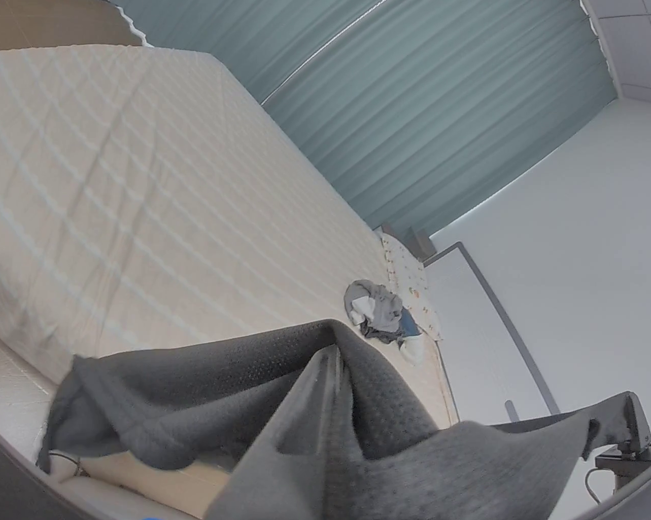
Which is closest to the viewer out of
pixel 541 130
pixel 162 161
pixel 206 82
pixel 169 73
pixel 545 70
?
pixel 162 161

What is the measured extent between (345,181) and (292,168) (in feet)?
2.584

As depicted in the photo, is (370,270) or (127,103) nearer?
(127,103)

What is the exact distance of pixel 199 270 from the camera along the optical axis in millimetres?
525

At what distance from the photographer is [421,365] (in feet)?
3.879

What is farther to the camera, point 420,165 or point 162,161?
point 420,165

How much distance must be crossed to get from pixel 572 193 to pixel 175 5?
3108 mm

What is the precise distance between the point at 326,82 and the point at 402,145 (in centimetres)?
71.0

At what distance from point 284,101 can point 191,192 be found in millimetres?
1380

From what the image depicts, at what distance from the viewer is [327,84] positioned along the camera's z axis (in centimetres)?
153.3

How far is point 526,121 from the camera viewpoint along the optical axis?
1516mm

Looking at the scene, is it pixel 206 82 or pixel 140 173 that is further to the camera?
pixel 206 82

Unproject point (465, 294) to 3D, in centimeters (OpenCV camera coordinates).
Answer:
(86.8, 23.5, 152.9)

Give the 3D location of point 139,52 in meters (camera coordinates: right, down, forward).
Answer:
(-0.660, -0.670, 0.619)

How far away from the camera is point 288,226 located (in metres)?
0.919

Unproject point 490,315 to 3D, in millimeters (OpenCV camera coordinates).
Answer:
(905, 336, 1310)

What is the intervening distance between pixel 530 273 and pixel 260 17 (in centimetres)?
236.1

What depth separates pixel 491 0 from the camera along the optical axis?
1.031 metres

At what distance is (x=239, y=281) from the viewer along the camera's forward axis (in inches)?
23.84

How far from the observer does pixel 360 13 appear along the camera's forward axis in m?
1.223

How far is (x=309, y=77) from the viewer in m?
1.512

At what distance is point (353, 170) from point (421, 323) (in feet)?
3.886

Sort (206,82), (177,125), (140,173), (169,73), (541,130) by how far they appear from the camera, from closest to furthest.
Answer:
(140,173), (177,125), (169,73), (206,82), (541,130)
